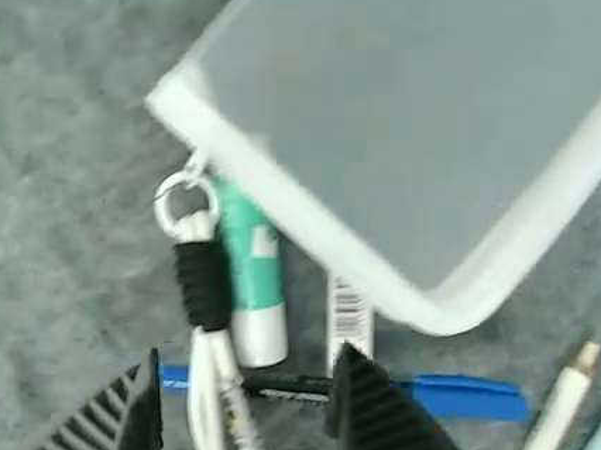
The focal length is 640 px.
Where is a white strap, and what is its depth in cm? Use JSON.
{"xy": [202, 282], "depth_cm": 21.8}
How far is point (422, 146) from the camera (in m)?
0.235
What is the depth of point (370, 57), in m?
0.225
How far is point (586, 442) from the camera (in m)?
0.276
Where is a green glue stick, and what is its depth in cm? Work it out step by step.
Position in the image: (251, 282)
Opposite edges: (244, 195), (265, 366)
Apparent size = sqrt((265 - 244)**2 + (366 - 195)**2) = 172 px
Actual size ~ 6.2 cm
Depth = focal length * actual size / apparent size = 640 * 6.2 / 172 = 23.1 cm
